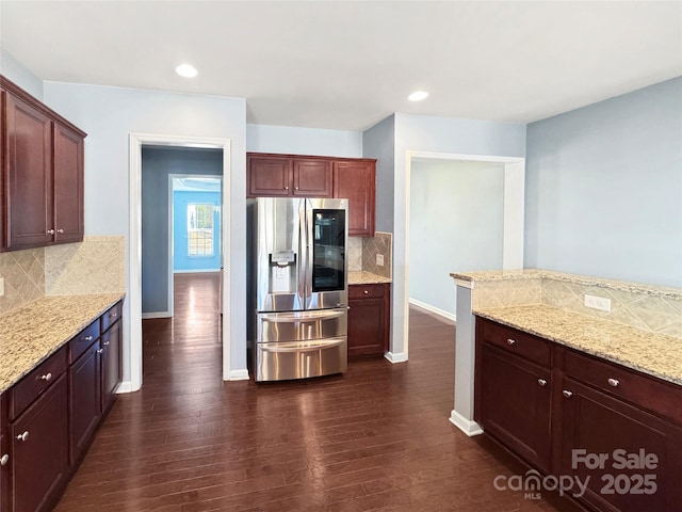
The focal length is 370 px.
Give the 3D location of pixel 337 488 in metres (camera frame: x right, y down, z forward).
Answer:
(-0.02, 1.33, 2.14)

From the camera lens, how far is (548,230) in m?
4.04

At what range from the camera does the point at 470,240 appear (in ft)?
18.5

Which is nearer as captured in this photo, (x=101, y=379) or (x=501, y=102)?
(x=101, y=379)

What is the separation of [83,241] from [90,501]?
2.01m

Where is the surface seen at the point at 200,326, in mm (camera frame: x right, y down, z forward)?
(-2094, 1059, 5590)

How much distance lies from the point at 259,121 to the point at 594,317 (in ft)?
12.2

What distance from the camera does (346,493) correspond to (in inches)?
82.7

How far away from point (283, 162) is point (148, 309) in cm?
370

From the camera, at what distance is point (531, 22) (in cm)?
214

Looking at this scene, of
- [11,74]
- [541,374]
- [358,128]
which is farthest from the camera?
[358,128]

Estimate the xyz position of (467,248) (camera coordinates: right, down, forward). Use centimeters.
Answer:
(194, -12, 573)

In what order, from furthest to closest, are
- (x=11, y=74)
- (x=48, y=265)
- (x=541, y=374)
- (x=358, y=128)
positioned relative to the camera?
(x=358, y=128)
(x=48, y=265)
(x=11, y=74)
(x=541, y=374)

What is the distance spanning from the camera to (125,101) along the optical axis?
126 inches

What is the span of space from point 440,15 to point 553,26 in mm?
689

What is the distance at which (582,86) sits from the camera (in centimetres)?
310

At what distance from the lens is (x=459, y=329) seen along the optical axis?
2812mm

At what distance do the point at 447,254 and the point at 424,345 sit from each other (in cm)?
201

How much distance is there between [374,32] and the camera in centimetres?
226

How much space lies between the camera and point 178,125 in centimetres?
333

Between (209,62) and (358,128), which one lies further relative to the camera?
(358,128)

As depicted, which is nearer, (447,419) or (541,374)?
(541,374)

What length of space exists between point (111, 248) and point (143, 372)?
1.37 m
